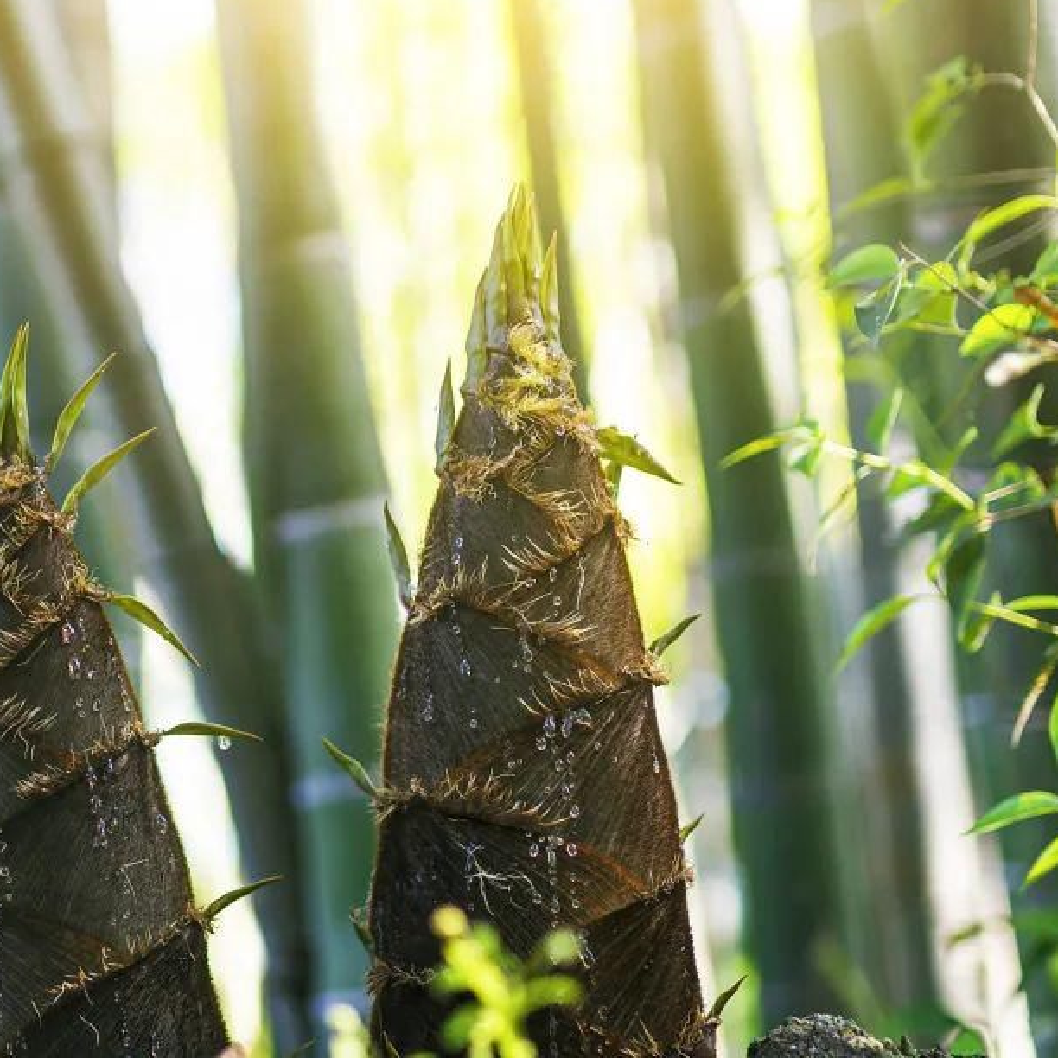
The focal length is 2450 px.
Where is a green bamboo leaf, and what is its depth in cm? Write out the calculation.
Position in the image: (14, 401)
Endpoints: (12, 457), (21, 322)
Span in pixels = √((21 - 12)² + (457 - 322)²) = 135 px
Real span ≈ 4.8 cm
Depth = focal length × real span / span in pixels = 2450 × 4.8 / 135 = 87.1 cm
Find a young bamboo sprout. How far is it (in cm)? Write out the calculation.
Position in the image: (47, 804)
Endpoints: (21, 331), (73, 1050)
Span in pixels = √((73 - 21)² + (1050 - 331)²) = 721 px
Real span ≈ 25.0 cm
Depth = focal length × real span / span in pixels = 2450 × 25.0 / 721 = 85.0 cm
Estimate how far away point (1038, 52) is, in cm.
114.1
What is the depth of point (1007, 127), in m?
1.13
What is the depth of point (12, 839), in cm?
84.4
